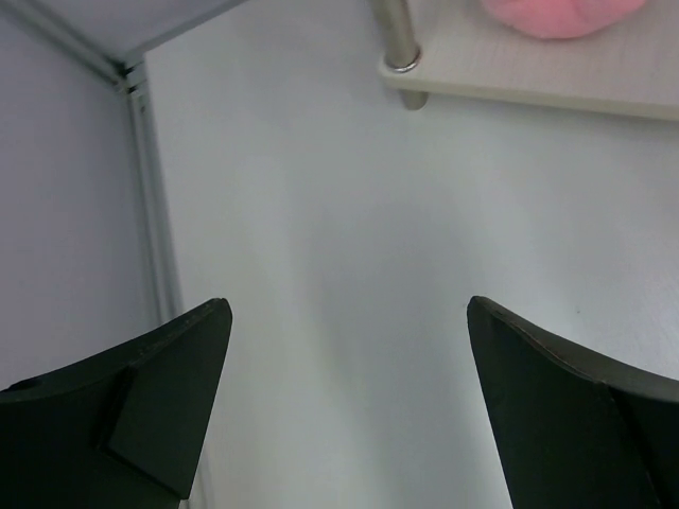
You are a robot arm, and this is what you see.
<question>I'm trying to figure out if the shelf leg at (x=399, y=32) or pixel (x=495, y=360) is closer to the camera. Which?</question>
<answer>pixel (x=495, y=360)</answer>
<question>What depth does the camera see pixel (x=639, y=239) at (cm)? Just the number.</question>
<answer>31.4</answer>
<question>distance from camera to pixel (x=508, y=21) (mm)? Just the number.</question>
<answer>286</answer>
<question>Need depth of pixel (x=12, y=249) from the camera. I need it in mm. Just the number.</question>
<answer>359</answer>
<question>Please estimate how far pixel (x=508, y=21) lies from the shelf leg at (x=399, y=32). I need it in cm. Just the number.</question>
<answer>7.6</answer>
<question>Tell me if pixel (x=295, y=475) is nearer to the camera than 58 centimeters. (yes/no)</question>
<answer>yes</answer>
